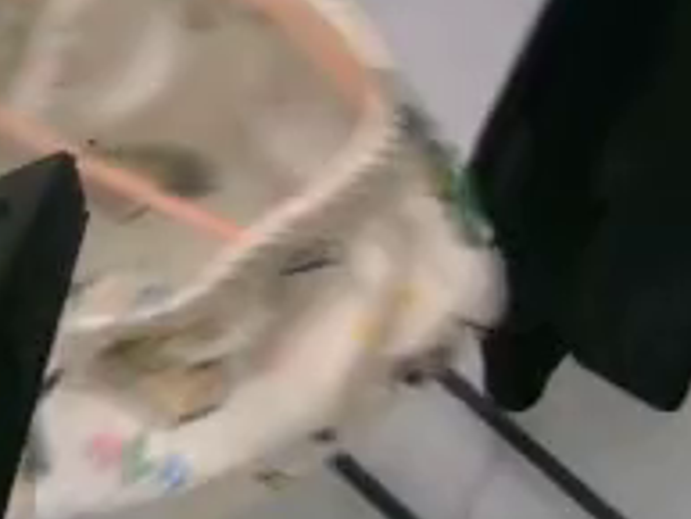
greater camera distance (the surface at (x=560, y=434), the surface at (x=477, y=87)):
the surface at (x=477, y=87)
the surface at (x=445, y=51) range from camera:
1425 millimetres
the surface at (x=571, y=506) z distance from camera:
1132 millimetres
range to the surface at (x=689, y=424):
1193 millimetres
